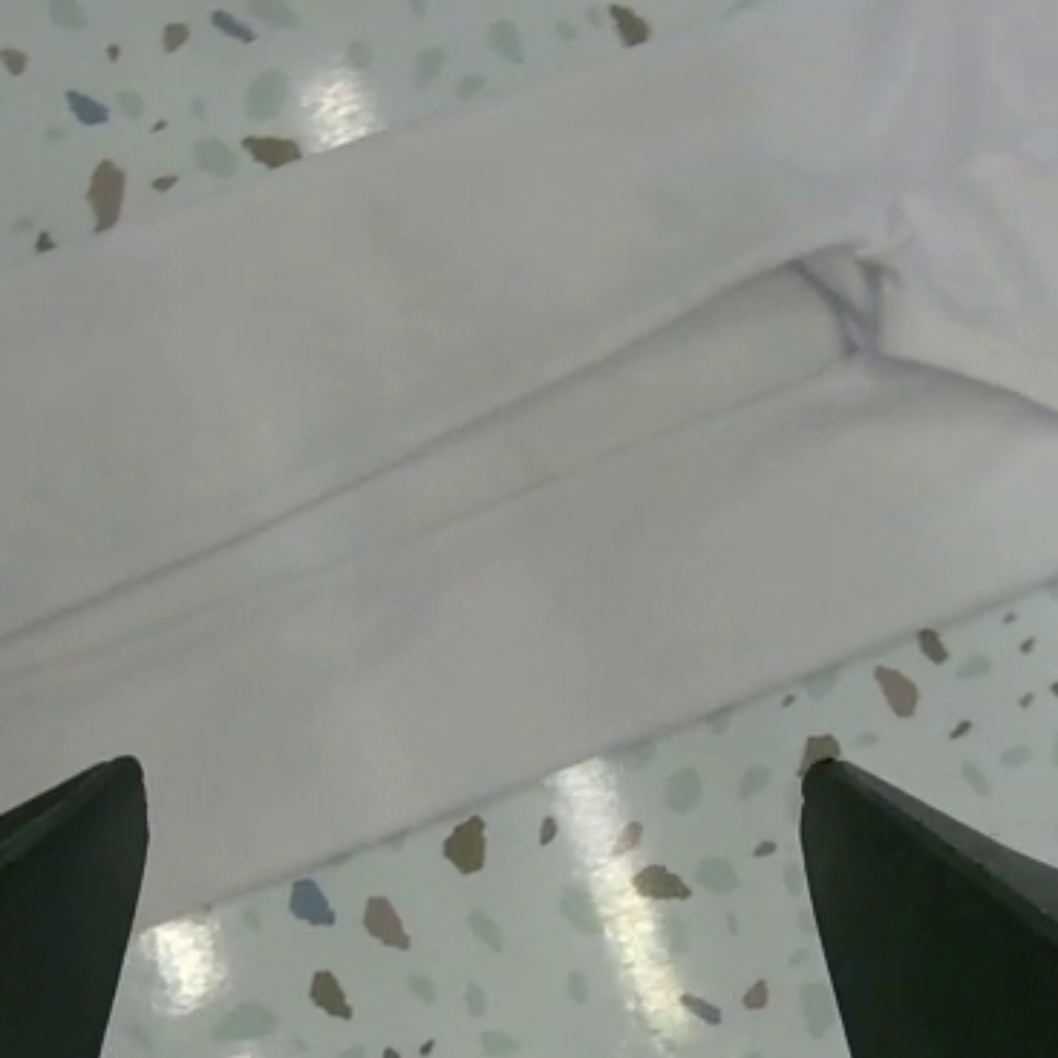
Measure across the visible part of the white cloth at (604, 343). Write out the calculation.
True size ≈ 22.4 cm
Endpoints: (516, 101), (734, 699)
Size in the image = √((734 − 516)² + (699 − 101)²) = 636 px
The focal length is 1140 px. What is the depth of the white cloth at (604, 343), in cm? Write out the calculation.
Depth = focal length × true size ÷ size in the image = 1140 × 22.4 ÷ 636 = 40.2 cm
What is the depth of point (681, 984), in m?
0.396
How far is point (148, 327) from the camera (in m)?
0.388
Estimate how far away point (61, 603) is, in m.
0.385
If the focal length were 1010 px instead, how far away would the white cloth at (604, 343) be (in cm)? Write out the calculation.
Depth = focal length × true size ÷ size in the image = 1010 × 22.4 ÷ 636 = 35.6 cm
